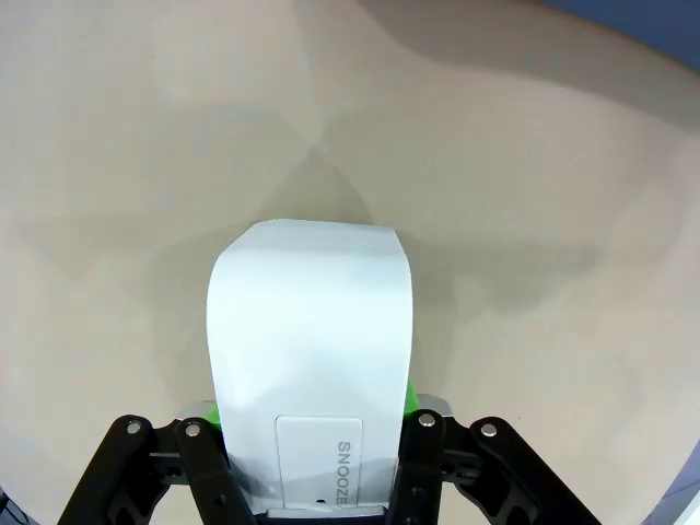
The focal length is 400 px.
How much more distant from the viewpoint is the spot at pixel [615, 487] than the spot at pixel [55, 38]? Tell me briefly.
95 millimetres more distance.
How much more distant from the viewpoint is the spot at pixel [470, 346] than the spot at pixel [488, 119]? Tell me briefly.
29 millimetres more distance.
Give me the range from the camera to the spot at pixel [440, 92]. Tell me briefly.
Looks like 131 millimetres.
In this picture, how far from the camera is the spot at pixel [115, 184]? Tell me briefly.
Depth: 138 millimetres.
